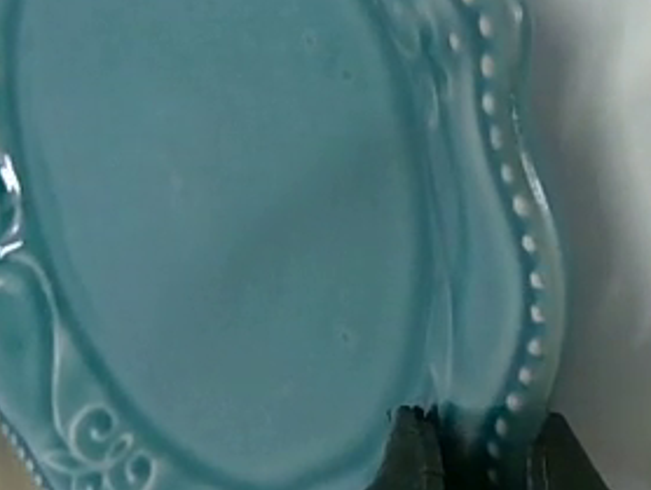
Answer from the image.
1. Identify whichever of the spot at pixel (x=33, y=434) and the spot at pixel (x=183, y=24) lies farther from the camera.
spot at pixel (x=33, y=434)
2. Between the dark teal scalloped plate at (x=216, y=169) and the spot at pixel (x=101, y=348), what's the distance (meters)? A rough figure will do. Just the number.
0.06
3. So how much further back is the spot at pixel (x=101, y=348) than the spot at pixel (x=523, y=458), then (meters)? A rough figure will do. Just the number.
0.10
4. How far off is the dark teal scalloped plate at (x=216, y=169) from whoever took this picture (meters)? A rough figure will do. Just the number.
0.18
5. how far apart the spot at pixel (x=314, y=73) and the spot at pixel (x=298, y=420)
Measure in meters. A rough figure will do. Just the number.
0.06
6. Guess how far the spot at pixel (x=460, y=397) is from the lens. Measure in meters. A rough figure will do. Just the number.
0.13
